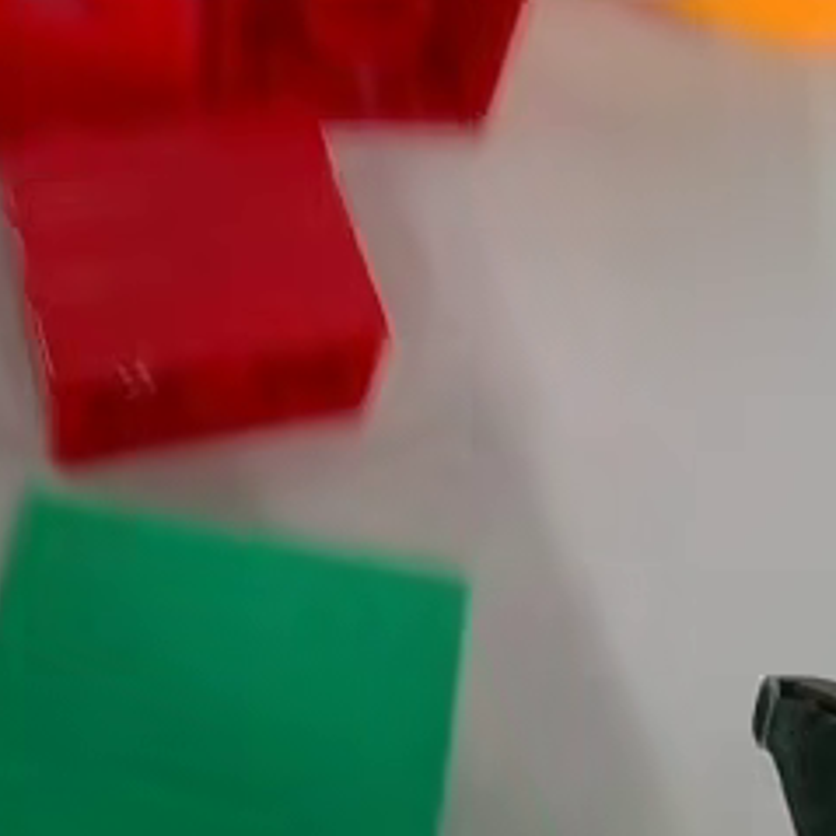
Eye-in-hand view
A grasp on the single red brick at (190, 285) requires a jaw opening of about 0.035m.
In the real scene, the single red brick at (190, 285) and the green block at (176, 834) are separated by 0.062m, point to point.
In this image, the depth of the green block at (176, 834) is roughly 0.101m.
